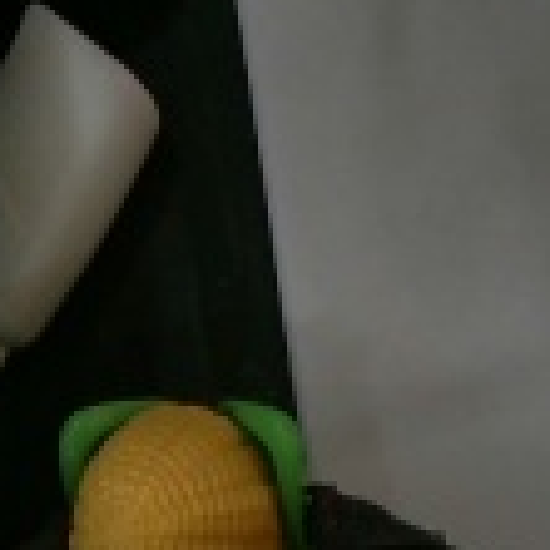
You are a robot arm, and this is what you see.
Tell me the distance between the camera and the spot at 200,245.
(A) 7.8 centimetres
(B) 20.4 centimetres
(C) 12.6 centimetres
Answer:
B
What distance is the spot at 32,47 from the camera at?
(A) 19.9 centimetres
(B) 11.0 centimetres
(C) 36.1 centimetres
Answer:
A
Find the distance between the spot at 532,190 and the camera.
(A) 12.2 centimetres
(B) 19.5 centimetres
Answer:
B
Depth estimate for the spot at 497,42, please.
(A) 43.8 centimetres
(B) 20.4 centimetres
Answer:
B
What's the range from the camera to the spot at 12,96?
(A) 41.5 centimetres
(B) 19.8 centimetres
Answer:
B
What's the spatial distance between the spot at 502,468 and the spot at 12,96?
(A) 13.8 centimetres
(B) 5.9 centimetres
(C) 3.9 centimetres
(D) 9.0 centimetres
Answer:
A
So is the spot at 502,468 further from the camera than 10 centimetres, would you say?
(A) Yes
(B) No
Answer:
A
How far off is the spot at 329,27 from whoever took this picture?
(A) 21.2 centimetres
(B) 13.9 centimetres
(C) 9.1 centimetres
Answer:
A
